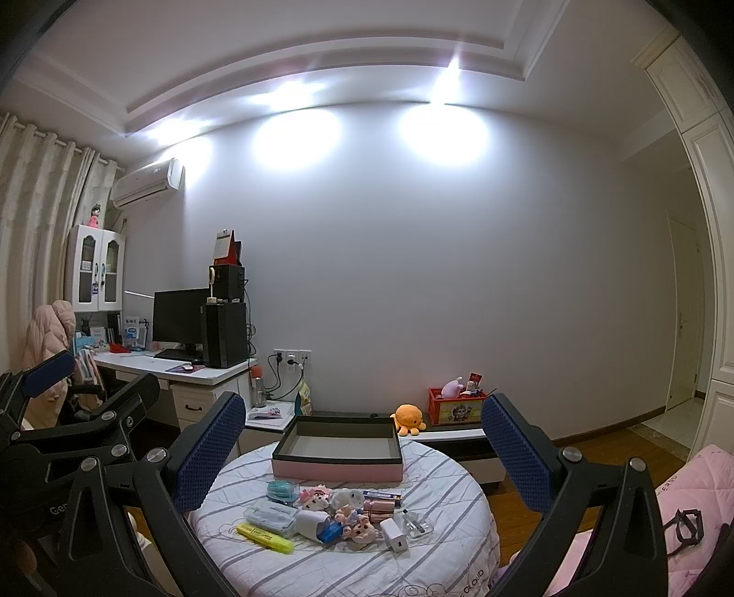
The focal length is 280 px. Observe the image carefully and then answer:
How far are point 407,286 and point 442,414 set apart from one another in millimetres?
777

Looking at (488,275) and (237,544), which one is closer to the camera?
(237,544)

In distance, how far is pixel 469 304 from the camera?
1.654 m

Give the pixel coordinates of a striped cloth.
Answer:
(441, 564)

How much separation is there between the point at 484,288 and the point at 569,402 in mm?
1123

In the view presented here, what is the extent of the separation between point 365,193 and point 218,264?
1001mm

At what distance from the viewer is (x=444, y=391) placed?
5.033 feet

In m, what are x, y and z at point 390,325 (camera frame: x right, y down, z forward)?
(0.179, 0.061, 1.690)

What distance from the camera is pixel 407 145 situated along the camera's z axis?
1.647 metres

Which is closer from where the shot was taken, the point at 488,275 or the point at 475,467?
the point at 475,467

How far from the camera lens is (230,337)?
4.903 feet

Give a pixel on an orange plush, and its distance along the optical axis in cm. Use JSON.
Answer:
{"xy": [408, 418], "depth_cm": 138.8}

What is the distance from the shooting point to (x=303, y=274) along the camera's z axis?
172.0cm

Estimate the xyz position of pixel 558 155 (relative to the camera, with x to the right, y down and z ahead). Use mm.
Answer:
(1547, -1251, 1549)

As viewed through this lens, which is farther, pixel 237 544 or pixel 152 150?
pixel 152 150

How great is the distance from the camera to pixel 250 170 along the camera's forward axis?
5.696 ft

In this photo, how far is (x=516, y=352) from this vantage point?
163.8cm

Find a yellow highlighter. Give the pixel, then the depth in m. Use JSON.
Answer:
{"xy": [266, 537], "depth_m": 0.321}

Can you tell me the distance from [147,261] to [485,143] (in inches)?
109.73

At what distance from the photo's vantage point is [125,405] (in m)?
0.094

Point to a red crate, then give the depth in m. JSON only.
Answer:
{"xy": [455, 407], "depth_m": 1.458}

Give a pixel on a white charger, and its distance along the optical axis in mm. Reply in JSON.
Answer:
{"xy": [394, 535], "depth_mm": 324}
